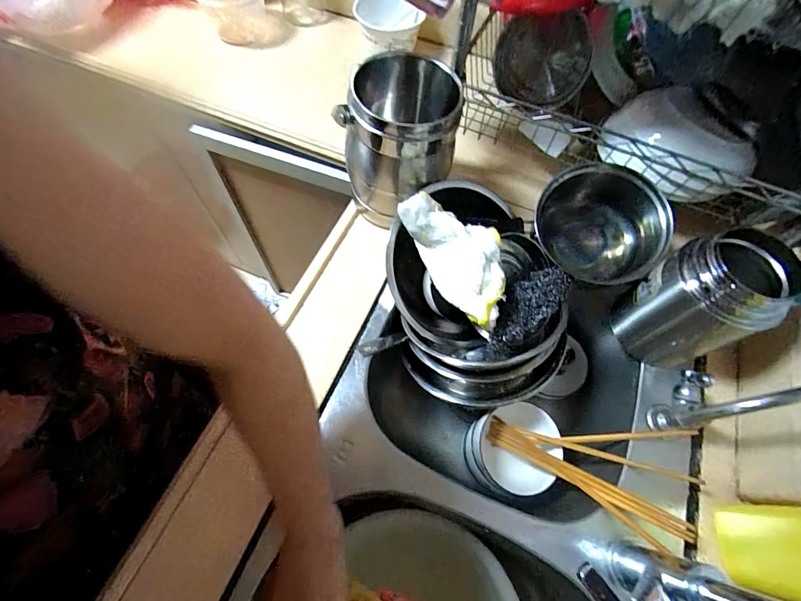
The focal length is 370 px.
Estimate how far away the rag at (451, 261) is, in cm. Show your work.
Opposite edges: (419, 191), (492, 329)
Physical span ≈ 18.1 cm
Span in pixels = sqrt((492 - 419)^2 + (329 - 191)^2) = 156 px
Distance = focal length * physical span / span in pixels = 370 * 18.1 / 156 = 42.9 cm
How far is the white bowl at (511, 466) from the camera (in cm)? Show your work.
Opposite edges: (519, 401), (519, 497)
Physical span ≈ 12.8 cm
Span in pixels = 497 - 401 = 96 px
Distance = focal length * physical span / span in pixels = 370 * 12.8 / 96 = 49.3 cm
